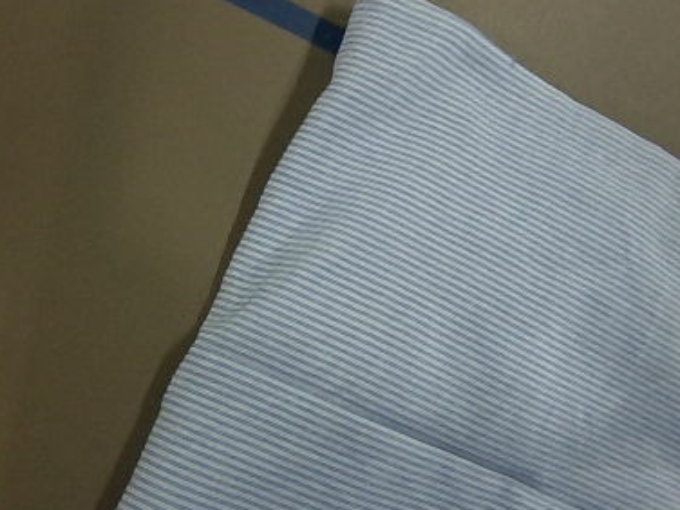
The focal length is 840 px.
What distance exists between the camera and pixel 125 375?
25.5 centimetres

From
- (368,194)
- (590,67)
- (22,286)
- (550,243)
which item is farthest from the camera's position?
(590,67)

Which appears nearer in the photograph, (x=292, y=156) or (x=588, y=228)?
(x=292, y=156)

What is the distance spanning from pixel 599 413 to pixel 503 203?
80 millimetres

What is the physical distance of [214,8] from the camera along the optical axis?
0.894ft

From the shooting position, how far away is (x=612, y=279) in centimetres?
29.9

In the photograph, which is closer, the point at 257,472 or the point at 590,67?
the point at 257,472

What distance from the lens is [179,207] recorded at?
10.39 inches

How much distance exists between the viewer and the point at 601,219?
0.30 meters

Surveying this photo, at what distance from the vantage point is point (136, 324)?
0.26 meters

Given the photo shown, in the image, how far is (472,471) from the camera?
0.890 feet

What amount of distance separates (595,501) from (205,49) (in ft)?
0.66

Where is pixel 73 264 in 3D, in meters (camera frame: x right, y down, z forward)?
(-0.080, 0.003, 0.252)

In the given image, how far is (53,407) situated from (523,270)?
0.16 m

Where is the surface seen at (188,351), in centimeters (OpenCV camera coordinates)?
(-4.5, 2.9, 25.1)

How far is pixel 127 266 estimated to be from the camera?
0.26 meters

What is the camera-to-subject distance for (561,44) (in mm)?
317

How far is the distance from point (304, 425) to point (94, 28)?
0.456ft

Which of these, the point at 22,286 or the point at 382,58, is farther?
the point at 382,58

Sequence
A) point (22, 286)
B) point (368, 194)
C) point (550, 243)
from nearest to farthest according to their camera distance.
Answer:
point (22, 286) → point (368, 194) → point (550, 243)

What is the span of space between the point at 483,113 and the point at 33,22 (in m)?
0.15

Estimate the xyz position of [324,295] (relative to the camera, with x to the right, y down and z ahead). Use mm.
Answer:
(-5, 12, 258)

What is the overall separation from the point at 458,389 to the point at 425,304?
0.095ft
